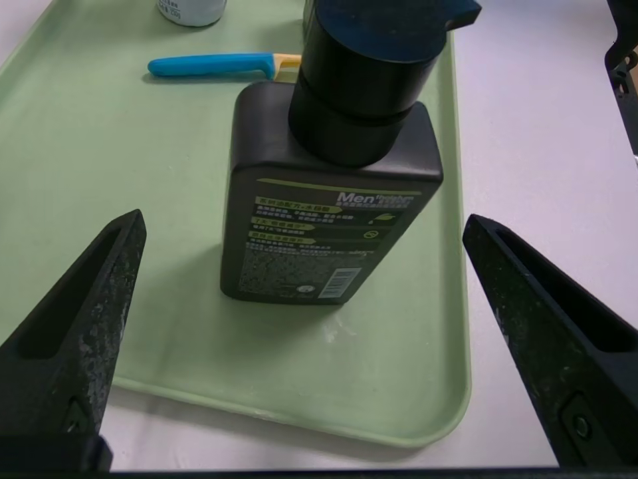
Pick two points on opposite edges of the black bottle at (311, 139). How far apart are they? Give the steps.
Actual span ≈ 6.3 cm
Opposite edges: (233, 122), (441, 168)
Apparent span = sqrt((441 - 233)^2 + (168 - 122)^2) = 213 px
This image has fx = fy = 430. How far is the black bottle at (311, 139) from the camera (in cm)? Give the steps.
Depth = focal length * actual span / apparent span = 430 * 6.3 / 213 = 12.7 cm
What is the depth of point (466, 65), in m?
0.322
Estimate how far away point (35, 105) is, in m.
0.243
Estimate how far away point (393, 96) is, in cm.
10.1
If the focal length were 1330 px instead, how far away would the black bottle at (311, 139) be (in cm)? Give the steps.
Depth = focal length * actual span / apparent span = 1330 * 6.3 / 213 = 39.3 cm
